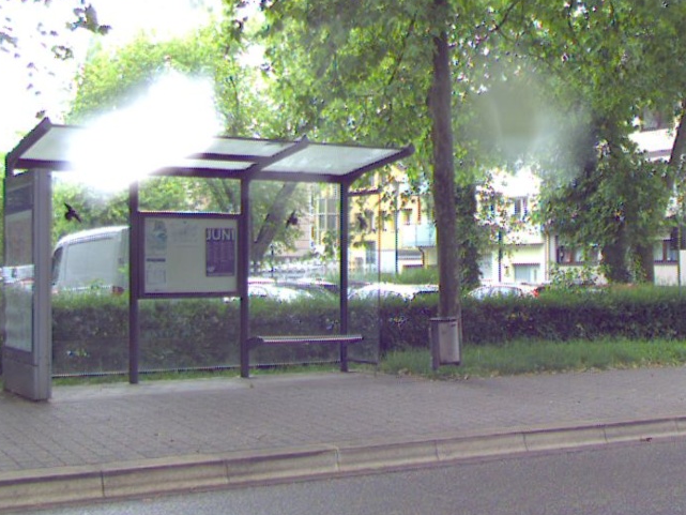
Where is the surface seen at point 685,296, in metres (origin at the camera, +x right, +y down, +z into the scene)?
(6.61, 0.71, 20.41)

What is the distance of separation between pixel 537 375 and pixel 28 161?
21.6 feet

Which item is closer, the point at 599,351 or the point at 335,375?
the point at 335,375

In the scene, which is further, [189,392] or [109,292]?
[109,292]

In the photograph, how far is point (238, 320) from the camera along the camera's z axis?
1354cm

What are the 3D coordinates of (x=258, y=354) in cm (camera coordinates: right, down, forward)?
(-127, 141, 1593)

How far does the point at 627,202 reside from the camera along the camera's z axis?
2528 centimetres

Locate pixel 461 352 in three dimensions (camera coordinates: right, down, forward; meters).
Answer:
(1.61, 1.25, 14.35)

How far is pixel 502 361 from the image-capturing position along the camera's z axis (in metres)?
14.1

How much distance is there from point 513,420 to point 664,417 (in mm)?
1871

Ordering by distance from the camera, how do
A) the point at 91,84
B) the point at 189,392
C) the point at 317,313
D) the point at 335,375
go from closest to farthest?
the point at 189,392, the point at 335,375, the point at 317,313, the point at 91,84

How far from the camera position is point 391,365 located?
45.6 ft

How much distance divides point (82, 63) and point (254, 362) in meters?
35.6

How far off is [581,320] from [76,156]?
33.3 ft

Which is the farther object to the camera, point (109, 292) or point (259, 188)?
point (259, 188)

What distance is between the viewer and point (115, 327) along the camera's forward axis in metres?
14.7

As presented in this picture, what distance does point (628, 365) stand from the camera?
1418 centimetres

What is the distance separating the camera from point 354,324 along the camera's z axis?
1687cm

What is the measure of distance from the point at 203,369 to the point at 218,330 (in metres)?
2.72

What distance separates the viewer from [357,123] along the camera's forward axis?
1848cm

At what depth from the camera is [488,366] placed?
13867mm

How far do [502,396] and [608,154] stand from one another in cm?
1754

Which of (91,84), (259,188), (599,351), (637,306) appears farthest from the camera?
(259,188)
